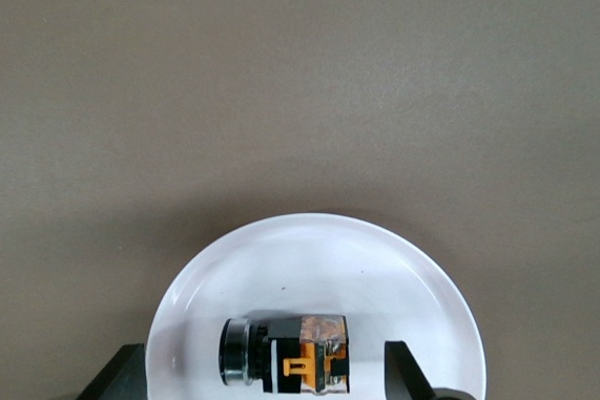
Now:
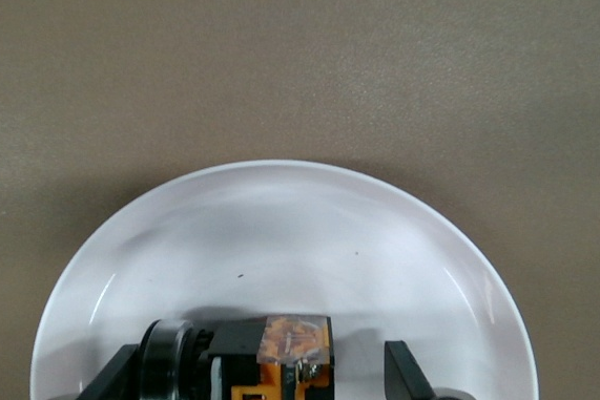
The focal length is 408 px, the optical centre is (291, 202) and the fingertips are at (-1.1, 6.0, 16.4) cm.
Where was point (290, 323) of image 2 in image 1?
[318, 320]
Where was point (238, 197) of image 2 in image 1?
[280, 235]
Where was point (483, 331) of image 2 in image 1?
[450, 325]
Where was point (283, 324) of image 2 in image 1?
[313, 321]
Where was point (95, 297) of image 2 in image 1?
[184, 305]
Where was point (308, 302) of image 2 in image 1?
[329, 305]
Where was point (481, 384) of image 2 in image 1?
[450, 361]
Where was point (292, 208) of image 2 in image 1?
[318, 242]
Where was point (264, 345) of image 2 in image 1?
[303, 332]
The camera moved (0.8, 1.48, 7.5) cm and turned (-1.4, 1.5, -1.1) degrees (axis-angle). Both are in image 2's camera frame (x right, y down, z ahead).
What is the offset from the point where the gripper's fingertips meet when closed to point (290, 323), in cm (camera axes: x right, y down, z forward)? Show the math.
Same point in image 1: (318, 320)
Lens distortion: small
With the camera's turn undone = (318, 320) rotated by (1.4, -1.5, 1.1) degrees = (305, 310)
Parallax in x = 305 − 290 = 15 px
Pixels from centre = 305 − 291 = 14 px
Depth = (focal length × move right − pixels from centre × move ahead) ÷ parallax = (408 × 0.8 − 14 × 7.5) ÷ 15 = (326.4 − 105) ÷ 15 = 221.4 ÷ 15 = 14.8 cm
Right of the camera = (x − centre x) × depth ÷ focal length = (290 − 291) × 14.8 ÷ 408 = 0.0 cm
Down from the camera = (y − centre y) × depth ÷ focal length = (323 − 202) × 14.8 ÷ 408 = 4.4 cm
From the fingertips = (right, down, depth) − fingertips = (0.0, 4.4, 14.8) − (-1.1, 6.0, 16.4) = (1.1, -1.6, -1.6) cm
Between the fingers? maybe
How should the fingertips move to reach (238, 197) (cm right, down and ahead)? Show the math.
Same point in image 1: (280, 235)
Lens distortion: small
With the camera's turn undone = (280, 235) rotated by (1.4, -1.5, 1.1) degrees = (269, 225)
Parallax in x = 269 − 238 = 31 px
Pixels from centre = 269 − 291 = -22 px
Depth = (focal length × move right − pixels from centre × move ahead) ÷ parallax = (408 × 0.8 − (-22) × 7.5) ÷ 31 = (326.4 − (-165)) ÷ 31 = 491.4 ÷ 31 = 15.9 cm
Right of the camera = (x − centre x) × depth ÷ focal length = (238 − 291) × 15.9 ÷ 408 = -2.1 cm
Down from the camera = (y − centre y) × depth ÷ focal length = (197 − 202) × 15.9 ÷ 408 = -0.2 cm
From the fingertips = (right, down, depth) − fingertips = (-2.1, -0.2, 15.9) − (-1.1, 6.0, 16.4) = (-1.0, -6.2, -0.5) cm
Between the fingers? no
